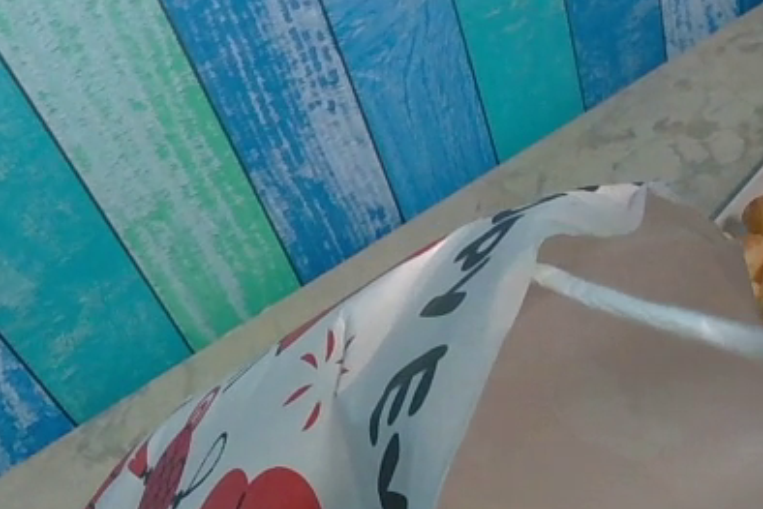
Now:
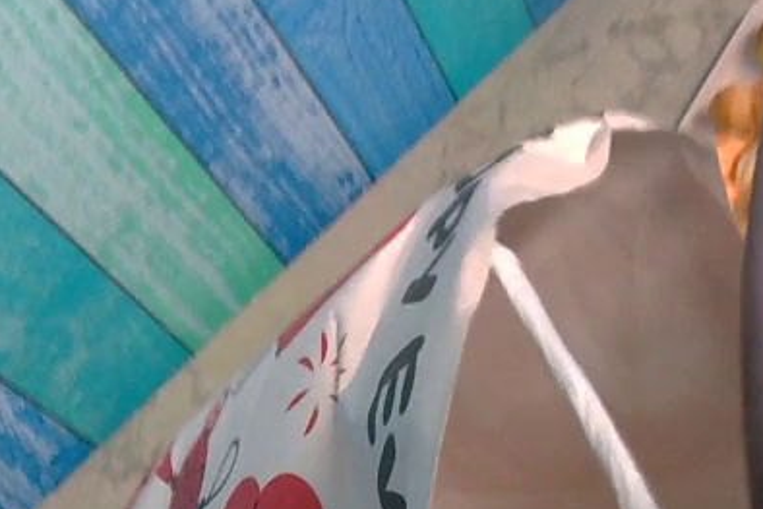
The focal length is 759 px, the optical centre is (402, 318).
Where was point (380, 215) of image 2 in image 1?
[404, 254]
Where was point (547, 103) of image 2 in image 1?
[585, 180]
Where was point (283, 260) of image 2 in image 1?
[300, 278]
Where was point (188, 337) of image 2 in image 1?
[192, 334]
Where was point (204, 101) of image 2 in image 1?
[259, 109]
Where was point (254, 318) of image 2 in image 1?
[261, 328]
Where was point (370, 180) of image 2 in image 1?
[400, 220]
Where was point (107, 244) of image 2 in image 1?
[135, 226]
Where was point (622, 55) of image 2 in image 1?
[665, 149]
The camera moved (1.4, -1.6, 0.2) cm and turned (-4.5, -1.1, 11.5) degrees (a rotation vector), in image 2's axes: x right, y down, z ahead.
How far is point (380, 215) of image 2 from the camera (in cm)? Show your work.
Same point in image 1: (404, 254)
Lens distortion: small
Without the rotation = (404, 254) rotated by (4.5, 1.1, -11.5) degrees = (400, 193)
Parallax in y = 193 − 215 = -22 px
Pixels from centre = 193 − 318 = -125 px
Depth = (focal length × move down − pixels from centre × move ahead) / parallax = (759 × (-1.6) − (-125) × 0.2) / (-22) = (-1214.4 − (-25)) / (-22) = -1189.4 / (-22) = 54.1 cm
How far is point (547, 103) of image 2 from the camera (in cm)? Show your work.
Same point in image 1: (585, 180)
Lens distortion: small
Without the rotation = (585, 180) rotated by (4.5, 1.1, -11.5) degrees = (566, 81)
Parallax in y = 81 − 103 = -22 px
Pixels from centre = 81 − 318 = -237 px
Depth = (focal length × move down − pixels from centre × move ahead) / parallax = (759 × (-1.6) − (-237) × 0.2) / (-22) = (-1214.4 − (-47.4)) / (-22) = -1167 / (-22) = 53.0 cm
